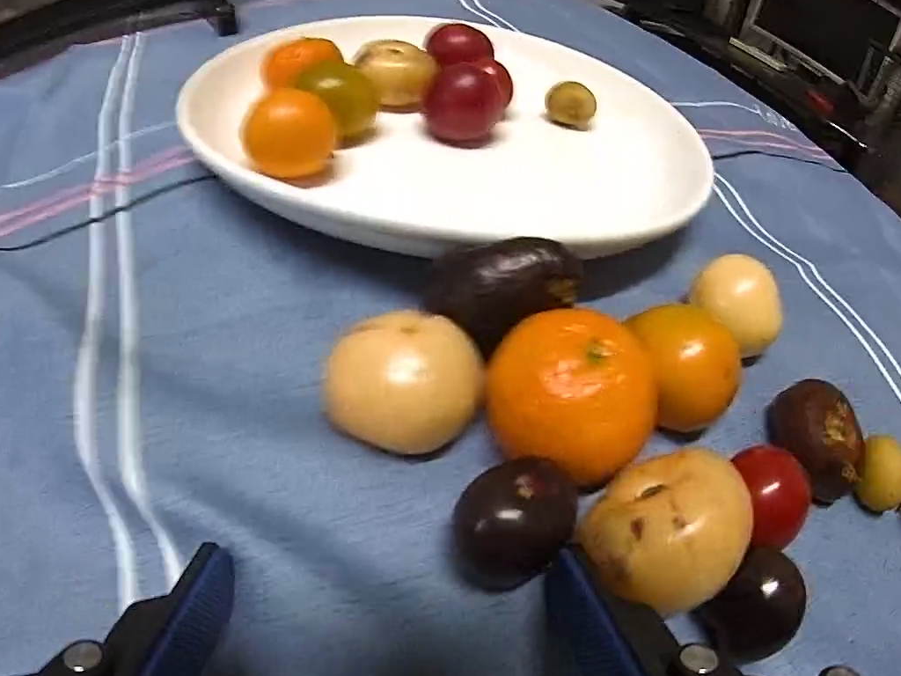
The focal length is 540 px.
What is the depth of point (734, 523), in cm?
9.7
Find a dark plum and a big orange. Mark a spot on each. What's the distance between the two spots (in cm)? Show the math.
Dark plum: at (513, 522), depth: about 10.9 cm
Big orange: at (570, 395), depth: about 11.8 cm
Offset across the image: about 3.1 cm
Depth offset = 11.8 - 10.9 = 0.9 cm
Total distance = sqrt(offset across the image^2 + depth offset^2) = sqrt(3.1^2 + 0.9^2) = 3.2 cm
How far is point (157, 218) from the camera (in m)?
0.201
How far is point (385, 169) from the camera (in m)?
0.219
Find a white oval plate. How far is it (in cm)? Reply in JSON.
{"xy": [478, 200], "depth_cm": 21.0}
